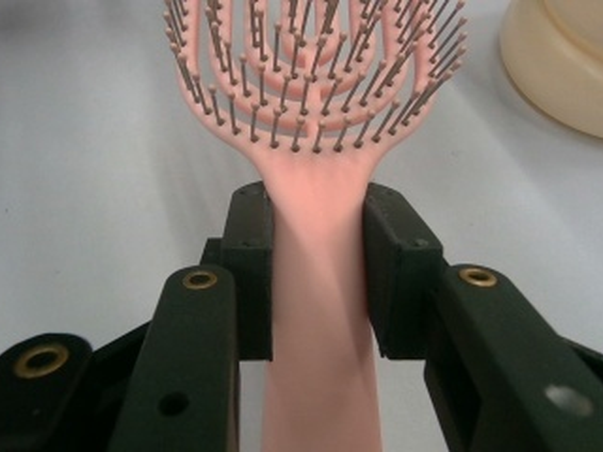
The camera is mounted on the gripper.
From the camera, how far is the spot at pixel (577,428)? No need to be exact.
5 centimeters.

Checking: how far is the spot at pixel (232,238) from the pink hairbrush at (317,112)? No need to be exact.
4 centimeters.

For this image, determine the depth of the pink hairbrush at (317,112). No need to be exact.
9 centimeters.

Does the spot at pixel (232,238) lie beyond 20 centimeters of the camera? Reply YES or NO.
NO.

